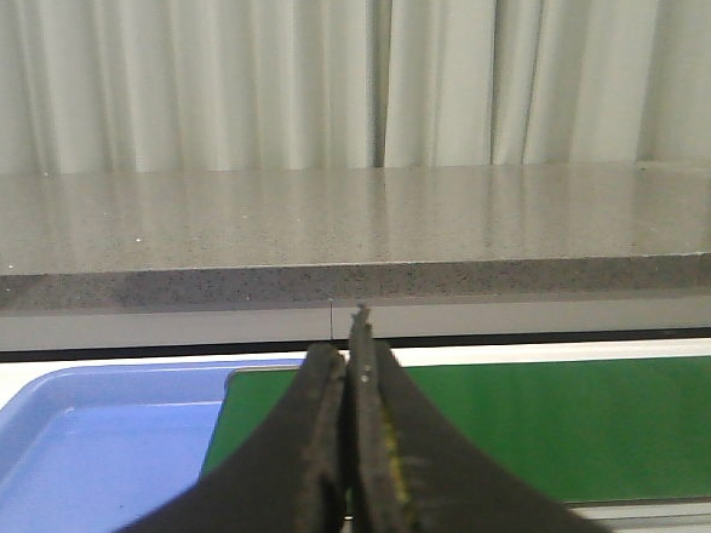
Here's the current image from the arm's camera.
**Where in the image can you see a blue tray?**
(x=93, y=446)

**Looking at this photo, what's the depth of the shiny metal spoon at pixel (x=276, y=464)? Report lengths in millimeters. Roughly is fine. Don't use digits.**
no shiny metal spoon in this image

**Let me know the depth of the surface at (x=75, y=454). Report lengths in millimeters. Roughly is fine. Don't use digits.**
four hundred sixty-four millimetres

